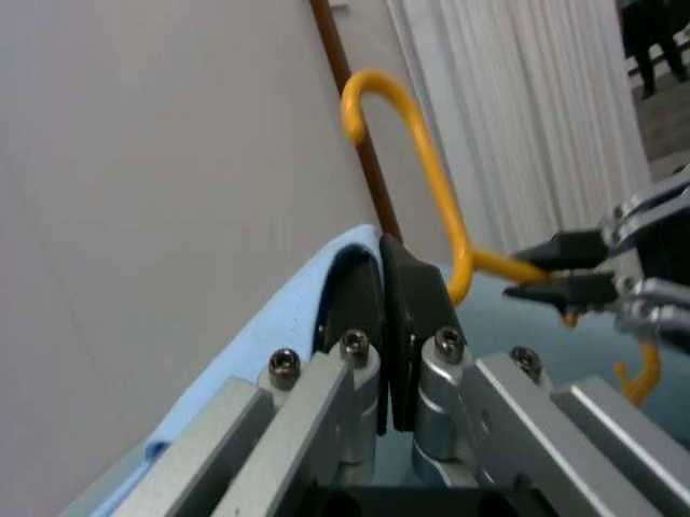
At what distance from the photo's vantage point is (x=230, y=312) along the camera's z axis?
0.710 metres

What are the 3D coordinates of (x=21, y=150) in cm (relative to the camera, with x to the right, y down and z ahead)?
(-50.9, -13.1, 55.1)

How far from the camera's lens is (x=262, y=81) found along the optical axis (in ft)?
2.798

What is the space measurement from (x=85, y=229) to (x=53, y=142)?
0.119 meters

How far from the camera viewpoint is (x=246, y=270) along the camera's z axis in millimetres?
747

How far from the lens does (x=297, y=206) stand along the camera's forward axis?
862mm

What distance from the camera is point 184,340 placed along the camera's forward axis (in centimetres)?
64.5

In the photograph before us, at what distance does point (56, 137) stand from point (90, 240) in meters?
0.140

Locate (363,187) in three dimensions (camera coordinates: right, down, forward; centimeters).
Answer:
(6.3, -15.9, 102.5)

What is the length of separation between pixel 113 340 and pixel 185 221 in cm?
20.6

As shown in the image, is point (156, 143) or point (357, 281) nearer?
point (357, 281)

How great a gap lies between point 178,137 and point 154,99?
0.067 m

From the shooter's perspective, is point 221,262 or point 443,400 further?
point 221,262

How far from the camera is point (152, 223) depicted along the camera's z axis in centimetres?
65.2

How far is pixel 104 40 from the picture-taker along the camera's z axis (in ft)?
2.128

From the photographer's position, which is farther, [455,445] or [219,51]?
[219,51]

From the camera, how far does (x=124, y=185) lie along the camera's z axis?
0.635 m
